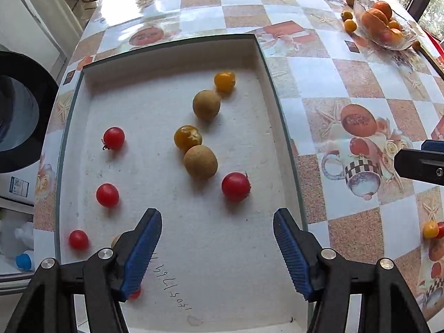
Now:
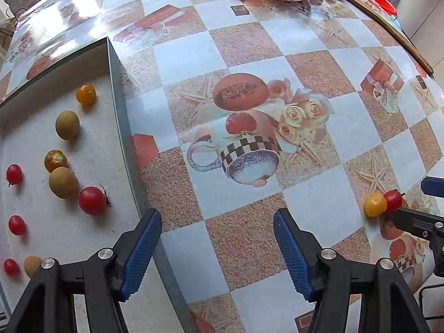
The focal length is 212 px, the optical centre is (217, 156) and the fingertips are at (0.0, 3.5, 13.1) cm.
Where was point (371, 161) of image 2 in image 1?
[431, 197]
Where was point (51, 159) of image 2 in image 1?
[188, 134]
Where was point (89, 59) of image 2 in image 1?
[228, 47]
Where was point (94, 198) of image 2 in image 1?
[241, 185]
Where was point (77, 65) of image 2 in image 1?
[213, 48]
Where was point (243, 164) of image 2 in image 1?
[358, 180]
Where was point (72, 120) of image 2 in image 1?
[217, 101]
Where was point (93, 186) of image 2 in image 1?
[240, 173]
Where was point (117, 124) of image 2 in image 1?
[278, 120]
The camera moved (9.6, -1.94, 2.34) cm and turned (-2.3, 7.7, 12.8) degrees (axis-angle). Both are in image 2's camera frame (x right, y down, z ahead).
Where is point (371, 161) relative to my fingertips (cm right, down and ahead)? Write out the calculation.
Same point in image 1: (431, 197)
Lens distortion: too large to triangulate
Estimated depth: about 17.0 cm
Right of the camera: about 15.4 cm
Down from the camera: about 0.4 cm
Offset = (right, down, depth) - fingertips = (15.4, 0.4, 17.0) - (0.0, 3.5, 13.1) = (15.4, -3.1, 3.9) cm
Between the fingers? no
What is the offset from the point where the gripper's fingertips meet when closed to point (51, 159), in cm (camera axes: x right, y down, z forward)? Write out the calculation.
Same point in image 1: (188, 134)
Lens distortion: too large to triangulate
Estimated depth: about 14.6 cm
Right of the camera: about -14.8 cm
Down from the camera: about 0.2 cm
Offset = (right, down, depth) - fingertips = (-14.8, 0.2, 14.6) - (0.0, 3.5, 13.1) = (-14.8, -3.3, 1.5) cm
Between the fingers? no
